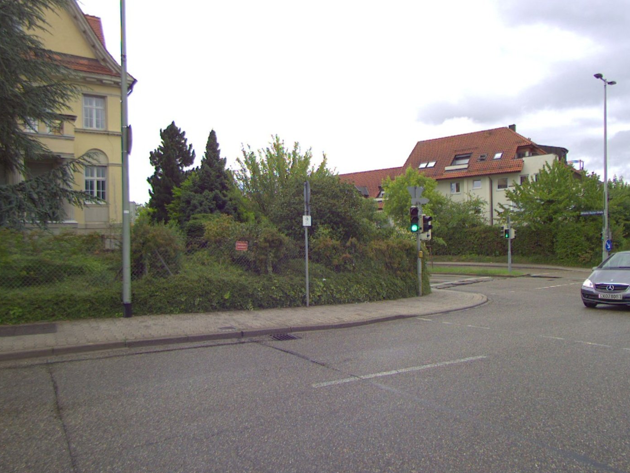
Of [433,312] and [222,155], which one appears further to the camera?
[222,155]

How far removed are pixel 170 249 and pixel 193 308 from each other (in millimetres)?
1674

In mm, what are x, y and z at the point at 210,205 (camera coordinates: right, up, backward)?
(-4672, 1298, -19664)

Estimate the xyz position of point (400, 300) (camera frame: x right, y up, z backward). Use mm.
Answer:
(2405, -1738, -12697)

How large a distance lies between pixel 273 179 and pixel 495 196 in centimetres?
3707

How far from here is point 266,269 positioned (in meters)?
10.9

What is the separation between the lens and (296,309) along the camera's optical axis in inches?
412

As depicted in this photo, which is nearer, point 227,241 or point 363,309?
point 363,309

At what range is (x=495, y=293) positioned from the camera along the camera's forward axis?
54.3ft

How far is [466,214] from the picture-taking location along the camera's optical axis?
4401 cm

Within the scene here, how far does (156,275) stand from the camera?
9604mm

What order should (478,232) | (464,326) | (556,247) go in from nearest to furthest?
(464,326) < (556,247) < (478,232)

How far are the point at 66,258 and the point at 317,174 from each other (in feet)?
34.0

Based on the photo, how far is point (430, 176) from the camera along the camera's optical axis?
4783 centimetres

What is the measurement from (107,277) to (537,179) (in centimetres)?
4055

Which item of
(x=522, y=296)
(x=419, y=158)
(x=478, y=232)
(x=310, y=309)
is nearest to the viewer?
(x=310, y=309)

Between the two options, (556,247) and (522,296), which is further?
(556,247)

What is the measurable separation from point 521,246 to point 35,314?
38.8 meters

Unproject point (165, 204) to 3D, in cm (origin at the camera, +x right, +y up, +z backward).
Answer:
(-748, 153, -2199)

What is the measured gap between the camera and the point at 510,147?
160 ft

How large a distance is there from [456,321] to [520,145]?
45195 millimetres

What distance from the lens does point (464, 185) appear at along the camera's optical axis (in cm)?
4969

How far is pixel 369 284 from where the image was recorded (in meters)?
13.2
